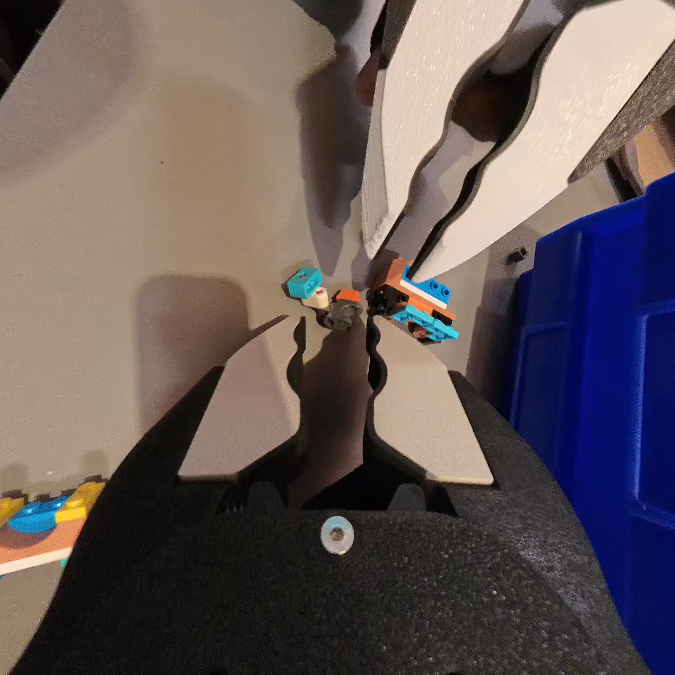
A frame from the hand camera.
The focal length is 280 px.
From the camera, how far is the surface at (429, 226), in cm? 18.7 cm
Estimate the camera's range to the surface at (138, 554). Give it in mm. 50 mm
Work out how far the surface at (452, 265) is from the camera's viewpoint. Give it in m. 0.108 m
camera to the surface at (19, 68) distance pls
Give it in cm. 14.0 cm
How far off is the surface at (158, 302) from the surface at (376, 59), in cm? 13.2 cm
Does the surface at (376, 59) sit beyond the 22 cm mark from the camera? nope
